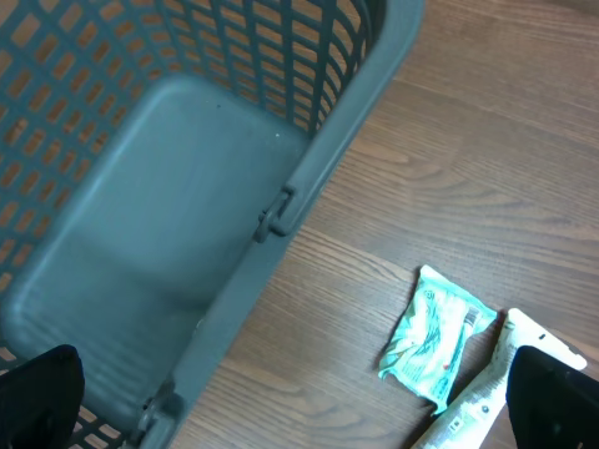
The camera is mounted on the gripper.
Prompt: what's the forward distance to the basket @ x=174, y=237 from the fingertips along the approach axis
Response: Roughly 33.1 cm.

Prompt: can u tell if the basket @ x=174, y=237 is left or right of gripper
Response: Going by the photo, left.

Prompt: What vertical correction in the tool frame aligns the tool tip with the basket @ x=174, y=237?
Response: Go 13.9 cm down.

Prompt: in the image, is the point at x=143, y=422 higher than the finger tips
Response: No.

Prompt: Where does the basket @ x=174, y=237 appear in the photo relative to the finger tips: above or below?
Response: In the photo, the basket @ x=174, y=237 is above the finger tips.

